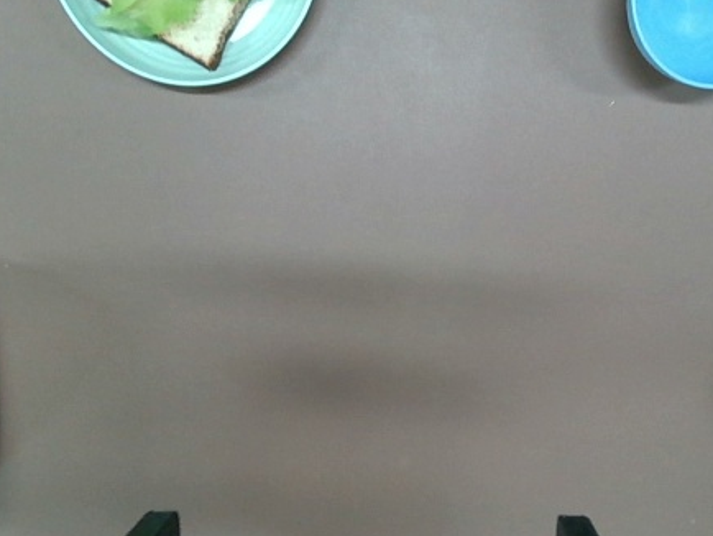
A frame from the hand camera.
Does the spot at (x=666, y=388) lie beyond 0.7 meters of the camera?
No
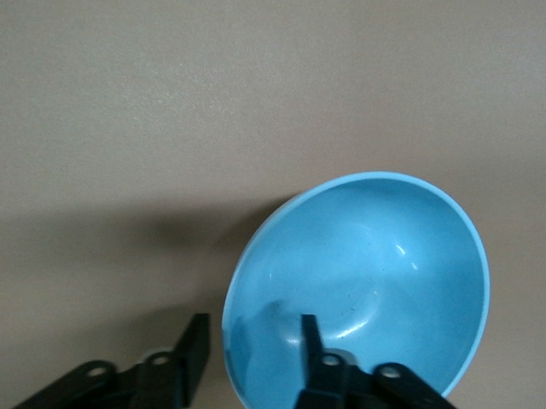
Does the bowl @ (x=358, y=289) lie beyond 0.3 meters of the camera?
No
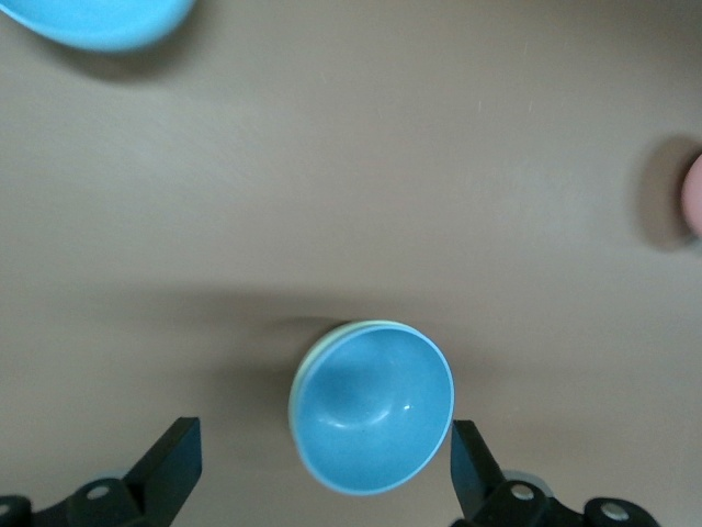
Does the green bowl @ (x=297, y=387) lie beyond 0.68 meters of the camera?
No
